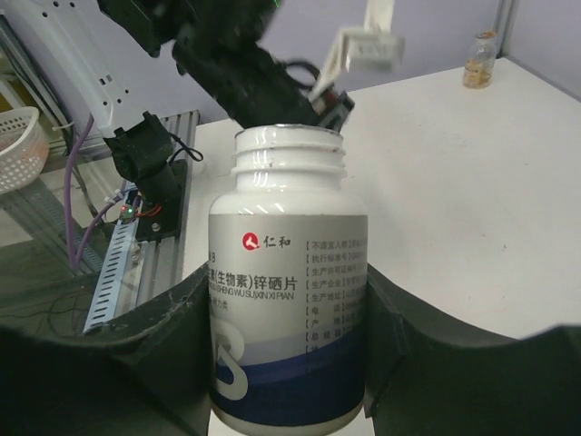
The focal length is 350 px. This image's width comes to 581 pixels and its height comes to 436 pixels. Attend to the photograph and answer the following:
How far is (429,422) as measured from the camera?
0.07m

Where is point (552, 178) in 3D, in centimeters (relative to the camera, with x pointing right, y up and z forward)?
(36.9, 6.0, 49.5)

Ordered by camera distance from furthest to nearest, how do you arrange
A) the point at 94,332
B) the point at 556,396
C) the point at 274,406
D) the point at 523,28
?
the point at 523,28 → the point at 274,406 → the point at 94,332 → the point at 556,396

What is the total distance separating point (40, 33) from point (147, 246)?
0.977 ft

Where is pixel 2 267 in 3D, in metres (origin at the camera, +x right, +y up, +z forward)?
(-0.691, -0.112, 0.833)

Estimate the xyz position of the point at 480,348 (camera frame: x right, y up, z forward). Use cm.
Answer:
(2.4, -1.6, 4.4)

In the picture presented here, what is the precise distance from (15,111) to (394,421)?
37.73 inches

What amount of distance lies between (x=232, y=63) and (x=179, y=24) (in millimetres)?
52

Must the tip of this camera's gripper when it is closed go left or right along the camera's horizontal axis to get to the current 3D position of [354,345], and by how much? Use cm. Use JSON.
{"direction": "right", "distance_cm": 1.9}

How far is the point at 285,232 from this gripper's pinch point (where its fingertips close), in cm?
6.0

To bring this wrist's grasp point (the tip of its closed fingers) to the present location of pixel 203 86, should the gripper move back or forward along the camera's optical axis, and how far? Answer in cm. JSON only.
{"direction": "forward", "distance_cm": 13.6}

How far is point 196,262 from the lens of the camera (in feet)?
1.61

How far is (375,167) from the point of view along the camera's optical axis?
57.5 centimetres

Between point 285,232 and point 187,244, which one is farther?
point 187,244

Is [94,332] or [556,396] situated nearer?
[556,396]

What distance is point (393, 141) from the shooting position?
2.029 feet

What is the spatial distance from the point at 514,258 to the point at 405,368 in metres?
0.42

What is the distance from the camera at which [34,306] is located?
778 millimetres

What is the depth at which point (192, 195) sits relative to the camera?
23.71 inches

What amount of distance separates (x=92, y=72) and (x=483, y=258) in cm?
53.8

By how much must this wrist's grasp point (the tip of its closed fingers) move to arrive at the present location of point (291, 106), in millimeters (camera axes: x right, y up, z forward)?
(1, 104, 118)

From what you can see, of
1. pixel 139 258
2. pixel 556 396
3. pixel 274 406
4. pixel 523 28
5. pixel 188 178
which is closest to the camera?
pixel 556 396

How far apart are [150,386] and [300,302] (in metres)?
0.04

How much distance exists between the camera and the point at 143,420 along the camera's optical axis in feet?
0.23

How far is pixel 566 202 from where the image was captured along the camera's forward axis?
461 mm

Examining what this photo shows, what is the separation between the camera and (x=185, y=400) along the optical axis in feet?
0.29

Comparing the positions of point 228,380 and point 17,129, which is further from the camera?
point 17,129
